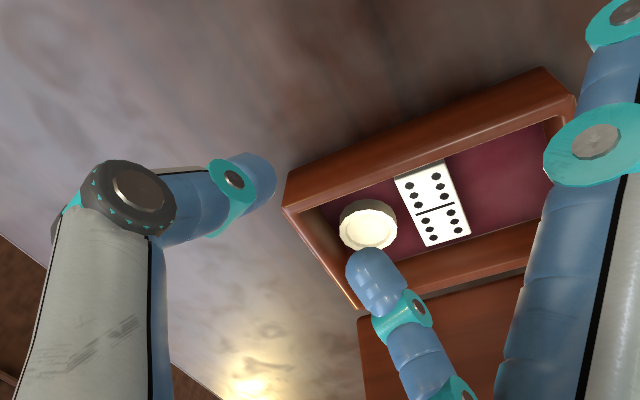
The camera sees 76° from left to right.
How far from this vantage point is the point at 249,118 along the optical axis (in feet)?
0.63

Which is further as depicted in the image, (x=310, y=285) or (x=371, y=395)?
(x=310, y=285)

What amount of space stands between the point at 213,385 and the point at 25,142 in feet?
0.81

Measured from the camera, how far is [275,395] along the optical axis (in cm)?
36.1

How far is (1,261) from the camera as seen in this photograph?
1.940ft

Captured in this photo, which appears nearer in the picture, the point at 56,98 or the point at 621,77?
the point at 621,77

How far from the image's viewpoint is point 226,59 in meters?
0.18

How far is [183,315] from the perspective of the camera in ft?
0.96

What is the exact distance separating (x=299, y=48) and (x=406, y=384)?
0.13 meters

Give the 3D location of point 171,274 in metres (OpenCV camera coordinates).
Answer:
(-0.096, 0.048, 0.267)

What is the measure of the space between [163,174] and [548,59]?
0.16 m

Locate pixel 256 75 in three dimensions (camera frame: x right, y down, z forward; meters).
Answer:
(-0.028, -0.054, 0.180)

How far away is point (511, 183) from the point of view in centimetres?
19.9

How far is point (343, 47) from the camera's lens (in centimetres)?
17.0

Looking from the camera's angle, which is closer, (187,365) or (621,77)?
(621,77)

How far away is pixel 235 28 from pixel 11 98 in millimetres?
115

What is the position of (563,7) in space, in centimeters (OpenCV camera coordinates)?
(9.3, -7.3, 15.7)

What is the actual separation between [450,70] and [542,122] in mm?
47

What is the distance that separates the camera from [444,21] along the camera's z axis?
162 millimetres

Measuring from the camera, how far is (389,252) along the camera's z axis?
0.23 metres

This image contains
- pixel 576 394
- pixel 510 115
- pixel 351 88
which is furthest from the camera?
pixel 351 88

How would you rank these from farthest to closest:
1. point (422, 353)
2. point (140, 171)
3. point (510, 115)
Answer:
point (510, 115) → point (422, 353) → point (140, 171)

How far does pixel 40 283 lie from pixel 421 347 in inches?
27.31
